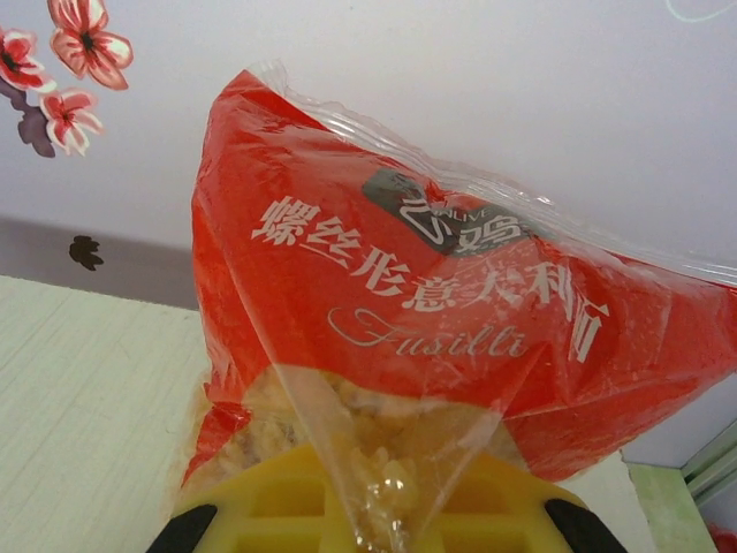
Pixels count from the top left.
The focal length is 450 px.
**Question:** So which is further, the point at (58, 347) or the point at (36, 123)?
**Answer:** the point at (36, 123)

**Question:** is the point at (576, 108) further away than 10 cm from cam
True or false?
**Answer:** true

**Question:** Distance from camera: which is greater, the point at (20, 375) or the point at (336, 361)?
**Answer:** the point at (20, 375)

